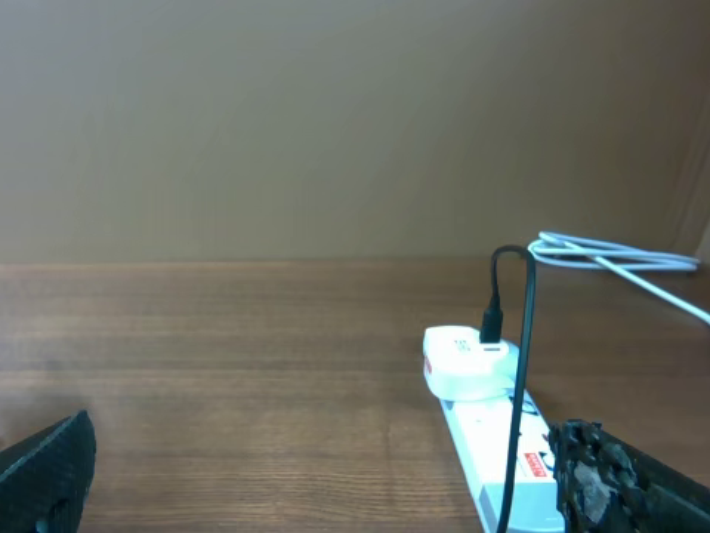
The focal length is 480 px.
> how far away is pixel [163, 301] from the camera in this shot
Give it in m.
Around 0.53 meters.
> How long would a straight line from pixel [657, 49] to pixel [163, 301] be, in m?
Best guess: 0.65 meters.
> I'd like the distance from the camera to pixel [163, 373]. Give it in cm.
About 41 centimeters from the camera.
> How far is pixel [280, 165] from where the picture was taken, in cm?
I'd estimate 60 centimeters.
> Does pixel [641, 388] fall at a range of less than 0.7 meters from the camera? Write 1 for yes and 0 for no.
1
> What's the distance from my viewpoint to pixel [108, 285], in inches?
I'd estimate 22 inches.
